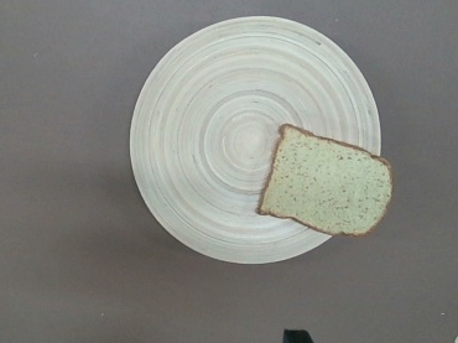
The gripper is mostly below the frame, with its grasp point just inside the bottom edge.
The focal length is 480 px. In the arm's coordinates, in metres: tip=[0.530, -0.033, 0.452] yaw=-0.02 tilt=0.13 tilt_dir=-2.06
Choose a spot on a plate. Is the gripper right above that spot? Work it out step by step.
Plate: pixel (207, 139)
Where the gripper would land: (186, 134)
Gap right in the picture ≈ 0.025 m
Gap up in the picture ≈ -0.006 m
Picture right, in the arm's axes = (cos(yaw), sin(yaw)) = (cos(-0.02), sin(-0.02)) = (1.000, -0.020)
Picture up, in the arm's axes = (-sin(yaw), cos(yaw)) = (0.020, 1.000)
Move = gap right × picture right + gap up × picture up = 0.025 × (1.000, -0.020) + (-0.006) × (0.020, 1.000) = (0.025, -0.007) m
Target = tip + move = (0.530, -0.033) + (0.025, -0.007) = (0.555, -0.040) m
Distance to move = √(0.025² + (-0.007)²) = 0.026 m
Lined up (within 0.02 m)? 0.026 ≥ 0.02, so no
